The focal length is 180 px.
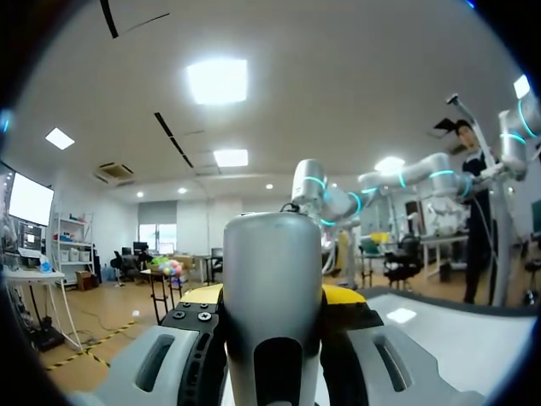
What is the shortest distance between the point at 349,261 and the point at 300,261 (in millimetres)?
2413

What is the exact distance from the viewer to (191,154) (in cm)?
293.5

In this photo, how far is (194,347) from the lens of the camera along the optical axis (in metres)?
0.045

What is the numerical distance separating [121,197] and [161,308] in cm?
381.7

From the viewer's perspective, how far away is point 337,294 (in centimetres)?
8.3

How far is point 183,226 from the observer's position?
4.638m

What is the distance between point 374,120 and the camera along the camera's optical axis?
2.251m

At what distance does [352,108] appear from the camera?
2.049 meters

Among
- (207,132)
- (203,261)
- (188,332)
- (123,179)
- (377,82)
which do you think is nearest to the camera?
(188,332)

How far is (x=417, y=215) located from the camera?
3971mm

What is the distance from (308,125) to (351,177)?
104.41 inches

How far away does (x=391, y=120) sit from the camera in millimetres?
2157

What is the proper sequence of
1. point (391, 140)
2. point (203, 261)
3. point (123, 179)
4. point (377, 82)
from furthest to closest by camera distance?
point (203, 261)
point (123, 179)
point (391, 140)
point (377, 82)

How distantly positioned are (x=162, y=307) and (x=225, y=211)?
10.396 feet

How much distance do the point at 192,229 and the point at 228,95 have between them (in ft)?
12.770

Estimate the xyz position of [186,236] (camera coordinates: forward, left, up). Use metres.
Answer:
(4.562, 2.313, -0.902)

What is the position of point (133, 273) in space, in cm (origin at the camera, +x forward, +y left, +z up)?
(347.5, 361.1, -181.2)

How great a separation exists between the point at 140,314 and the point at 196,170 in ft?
9.654

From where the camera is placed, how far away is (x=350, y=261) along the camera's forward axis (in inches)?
83.32

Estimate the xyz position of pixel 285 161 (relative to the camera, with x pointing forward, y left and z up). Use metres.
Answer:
(3.632, -0.311, 0.840)

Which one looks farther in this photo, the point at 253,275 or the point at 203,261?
the point at 203,261

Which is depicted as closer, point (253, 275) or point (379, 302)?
point (253, 275)

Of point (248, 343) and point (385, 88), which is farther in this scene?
point (385, 88)
